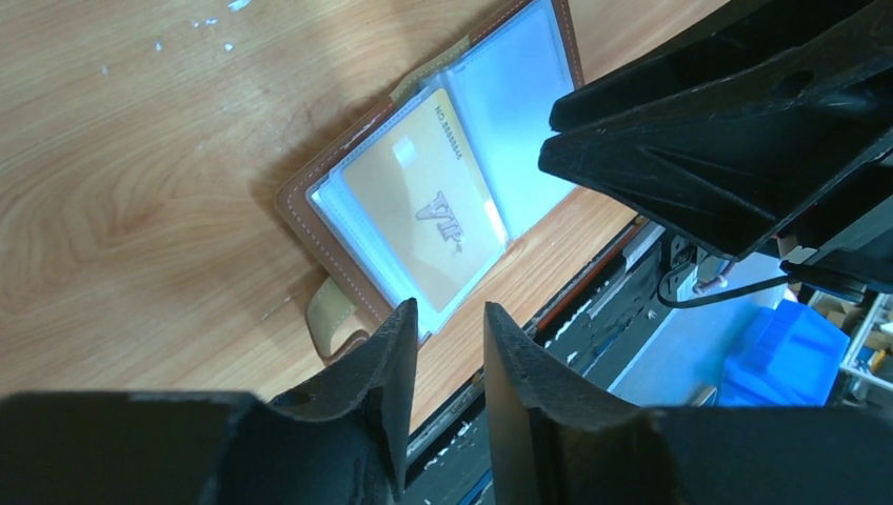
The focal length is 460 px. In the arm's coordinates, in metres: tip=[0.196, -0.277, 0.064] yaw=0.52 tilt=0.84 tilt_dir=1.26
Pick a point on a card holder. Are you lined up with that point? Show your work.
Card holder: at (408, 207)
Where the gripper would land if it went straight down: (377, 267)
Offset right in the picture ≈ 0.015 m
Offset up in the picture ≈ 0.022 m
Picture right, in the arm's axes = (cos(yaw), sin(yaw)) = (cos(0.52), sin(0.52)) = (0.868, 0.497)
Picture up, in the arm's axes = (-sin(yaw), cos(yaw)) = (-0.497, 0.868)
Move = offset right × picture right + offset up × picture up = 0.015 × (0.868, 0.497) + 0.022 × (-0.497, 0.868) = (0.002, 0.027) m
Goal = tip + move = (0.196, -0.277) + (0.002, 0.027) = (0.198, -0.250) m
Distance to move = √(0.002² + 0.027²) = 0.027 m
Lined up (within 0.02 m)? 0.027 ≥ 0.02, so no
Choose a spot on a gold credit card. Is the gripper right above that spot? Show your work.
Gold credit card: at (414, 179)
Where the gripper would land if it went straight down: (377, 267)
Offset right in the picture ≈ 0.018 m
Offset up in the picture ≈ 0.033 m
Picture right, in the arm's axes = (cos(yaw), sin(yaw)) = (cos(0.52), sin(0.52)) = (0.868, 0.497)
Picture up, in the arm's axes = (-sin(yaw), cos(yaw)) = (-0.497, 0.868)
Move = offset right × picture right + offset up × picture up = 0.018 × (0.868, 0.497) + 0.033 × (-0.497, 0.868) = (-0.001, 0.038) m
Goal = tip + move = (0.196, -0.277) + (-0.001, 0.038) = (0.195, -0.239) m
Distance to move = √((-0.001)² + 0.038²) = 0.038 m
Lined up (within 0.02 m)? 0.038 ≥ 0.02, so no
